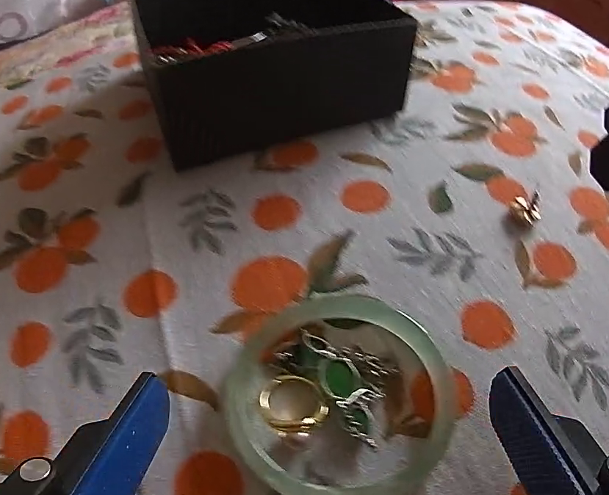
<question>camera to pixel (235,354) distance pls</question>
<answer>146 millimetres</answer>
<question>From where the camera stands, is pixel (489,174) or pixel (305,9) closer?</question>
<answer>pixel (489,174)</answer>
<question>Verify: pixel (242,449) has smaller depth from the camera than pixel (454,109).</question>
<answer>yes</answer>
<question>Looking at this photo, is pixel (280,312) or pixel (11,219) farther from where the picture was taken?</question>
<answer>pixel (11,219)</answer>
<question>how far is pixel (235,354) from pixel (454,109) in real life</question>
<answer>185 millimetres</answer>
